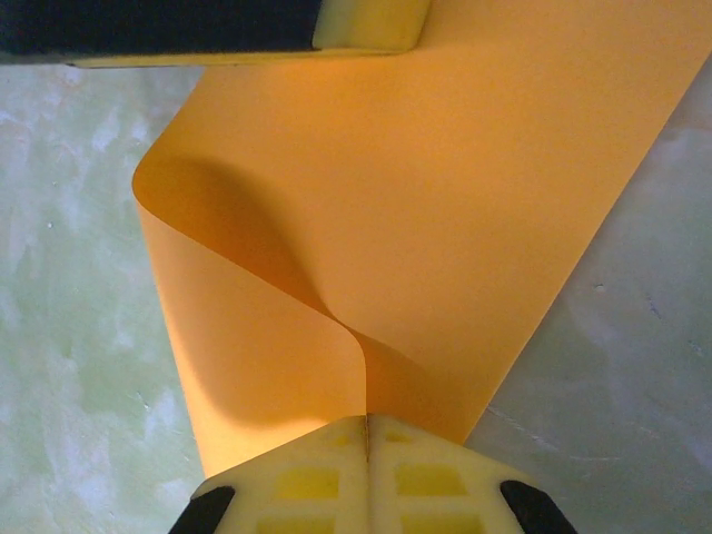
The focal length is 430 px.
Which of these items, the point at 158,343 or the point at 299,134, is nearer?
the point at 299,134

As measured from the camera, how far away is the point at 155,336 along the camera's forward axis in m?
0.12

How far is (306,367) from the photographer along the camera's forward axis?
0.10 meters

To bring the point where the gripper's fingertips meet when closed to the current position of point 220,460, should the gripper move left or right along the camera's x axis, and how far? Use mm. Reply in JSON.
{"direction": "left", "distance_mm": 38}

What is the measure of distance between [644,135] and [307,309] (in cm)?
7.3

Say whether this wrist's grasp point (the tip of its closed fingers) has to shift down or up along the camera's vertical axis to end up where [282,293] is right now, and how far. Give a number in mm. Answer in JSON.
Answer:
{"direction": "up", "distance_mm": 31}

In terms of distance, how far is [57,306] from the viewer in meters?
0.14

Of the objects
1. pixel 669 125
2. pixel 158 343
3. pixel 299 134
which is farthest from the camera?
pixel 158 343

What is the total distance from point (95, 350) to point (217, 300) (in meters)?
0.06

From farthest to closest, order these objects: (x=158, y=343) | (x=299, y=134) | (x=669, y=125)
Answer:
(x=158, y=343), (x=299, y=134), (x=669, y=125)

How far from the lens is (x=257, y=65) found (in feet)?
0.33

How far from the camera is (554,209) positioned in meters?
0.08

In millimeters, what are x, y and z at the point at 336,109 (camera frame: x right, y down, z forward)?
(-5, -34, 93)

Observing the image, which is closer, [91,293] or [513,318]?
[513,318]

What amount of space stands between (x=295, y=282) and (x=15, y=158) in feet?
0.40

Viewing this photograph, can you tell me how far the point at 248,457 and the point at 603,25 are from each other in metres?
0.12

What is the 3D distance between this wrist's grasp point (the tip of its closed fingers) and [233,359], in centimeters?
3.8

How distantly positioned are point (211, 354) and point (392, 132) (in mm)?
69

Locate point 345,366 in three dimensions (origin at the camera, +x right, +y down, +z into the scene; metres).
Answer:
(-0.003, 0.022, 0.095)

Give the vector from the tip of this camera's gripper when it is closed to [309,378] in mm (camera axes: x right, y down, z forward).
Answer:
(-13, -11, 6)

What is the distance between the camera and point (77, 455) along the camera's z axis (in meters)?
0.14

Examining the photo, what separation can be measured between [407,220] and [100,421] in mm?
118

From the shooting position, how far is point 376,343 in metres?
0.09

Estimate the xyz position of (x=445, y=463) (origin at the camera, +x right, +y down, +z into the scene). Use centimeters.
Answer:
(1.4, 3.2, 7.1)

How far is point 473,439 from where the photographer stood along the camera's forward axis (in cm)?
8.7

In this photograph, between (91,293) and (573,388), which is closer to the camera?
(573,388)

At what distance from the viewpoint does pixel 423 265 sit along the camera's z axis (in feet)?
0.29
